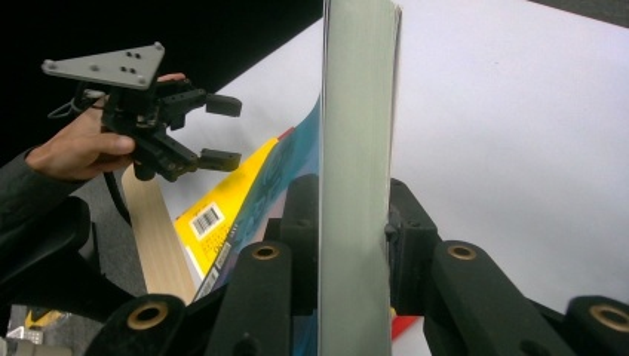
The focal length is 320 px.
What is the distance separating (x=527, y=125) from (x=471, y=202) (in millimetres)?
98

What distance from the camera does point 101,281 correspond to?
18.51 inches

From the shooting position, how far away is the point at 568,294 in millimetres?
223

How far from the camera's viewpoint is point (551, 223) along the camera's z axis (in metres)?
0.250

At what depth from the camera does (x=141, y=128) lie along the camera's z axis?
0.994 ft

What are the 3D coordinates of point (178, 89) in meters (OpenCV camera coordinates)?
(-0.149, -0.097, 0.354)

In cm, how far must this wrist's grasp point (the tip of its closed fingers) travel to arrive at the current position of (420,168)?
22.2

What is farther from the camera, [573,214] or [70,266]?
[70,266]

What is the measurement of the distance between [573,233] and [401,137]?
0.548ft

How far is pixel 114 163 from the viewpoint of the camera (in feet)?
1.099

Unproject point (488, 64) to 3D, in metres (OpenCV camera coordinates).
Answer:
(0.194, -0.126, 0.355)

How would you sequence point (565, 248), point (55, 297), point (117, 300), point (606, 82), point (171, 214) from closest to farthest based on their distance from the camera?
point (565, 248) → point (606, 82) → point (171, 214) → point (55, 297) → point (117, 300)

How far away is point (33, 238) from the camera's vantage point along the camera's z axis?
376 mm

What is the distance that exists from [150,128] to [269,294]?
30.0 cm

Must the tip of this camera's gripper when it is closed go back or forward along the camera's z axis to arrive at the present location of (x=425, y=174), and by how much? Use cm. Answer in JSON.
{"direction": "forward", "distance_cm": 19.6}

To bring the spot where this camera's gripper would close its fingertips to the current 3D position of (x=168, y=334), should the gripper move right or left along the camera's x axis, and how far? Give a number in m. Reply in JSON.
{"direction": "left", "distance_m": 0.033}

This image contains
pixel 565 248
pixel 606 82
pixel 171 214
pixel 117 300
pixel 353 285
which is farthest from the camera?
pixel 117 300

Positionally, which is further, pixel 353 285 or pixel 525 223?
pixel 525 223

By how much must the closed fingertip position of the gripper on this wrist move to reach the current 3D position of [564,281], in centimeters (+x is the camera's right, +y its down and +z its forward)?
(16.9, 6.7, 11.5)

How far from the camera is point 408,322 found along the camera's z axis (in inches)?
9.42

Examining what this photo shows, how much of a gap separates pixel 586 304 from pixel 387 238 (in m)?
0.039

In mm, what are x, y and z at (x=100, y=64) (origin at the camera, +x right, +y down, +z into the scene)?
(-178, -95, 266)

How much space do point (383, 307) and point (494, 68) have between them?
360mm

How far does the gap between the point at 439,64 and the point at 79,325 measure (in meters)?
1.478

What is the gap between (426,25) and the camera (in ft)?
1.387

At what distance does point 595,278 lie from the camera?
223 millimetres
